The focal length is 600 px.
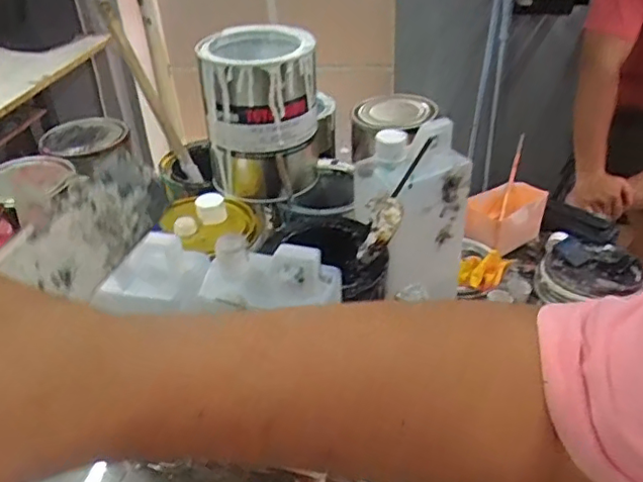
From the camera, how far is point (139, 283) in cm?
42.8

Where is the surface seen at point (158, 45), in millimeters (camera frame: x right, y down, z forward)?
(-557, -666, 2036)

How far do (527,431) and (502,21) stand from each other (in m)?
1.705

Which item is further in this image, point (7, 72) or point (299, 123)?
point (7, 72)

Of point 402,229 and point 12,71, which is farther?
point 12,71

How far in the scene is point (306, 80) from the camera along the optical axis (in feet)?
1.765

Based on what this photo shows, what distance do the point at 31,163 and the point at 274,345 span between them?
0.576 metres

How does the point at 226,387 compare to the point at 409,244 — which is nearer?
the point at 226,387

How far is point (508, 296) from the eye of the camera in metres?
0.654

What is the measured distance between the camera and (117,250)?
269 mm

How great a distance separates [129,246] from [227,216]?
286mm

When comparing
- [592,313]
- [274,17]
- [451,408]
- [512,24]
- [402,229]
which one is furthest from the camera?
[274,17]

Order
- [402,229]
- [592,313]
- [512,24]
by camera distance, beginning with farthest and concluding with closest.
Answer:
[512,24] → [402,229] → [592,313]

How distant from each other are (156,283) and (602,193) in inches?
49.71

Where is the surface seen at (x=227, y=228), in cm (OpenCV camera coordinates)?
(-8.6, -1.1, 55.1)

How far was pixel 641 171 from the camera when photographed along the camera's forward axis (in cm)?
138.1

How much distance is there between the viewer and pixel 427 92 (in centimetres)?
268.1

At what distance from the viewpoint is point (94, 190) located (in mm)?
272

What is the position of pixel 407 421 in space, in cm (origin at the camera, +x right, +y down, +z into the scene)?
(3.4, 7.2, 23.6)

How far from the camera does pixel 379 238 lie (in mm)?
476

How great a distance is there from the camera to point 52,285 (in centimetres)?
23.7

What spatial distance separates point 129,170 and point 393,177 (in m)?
0.271

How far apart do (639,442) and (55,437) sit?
0.219 metres
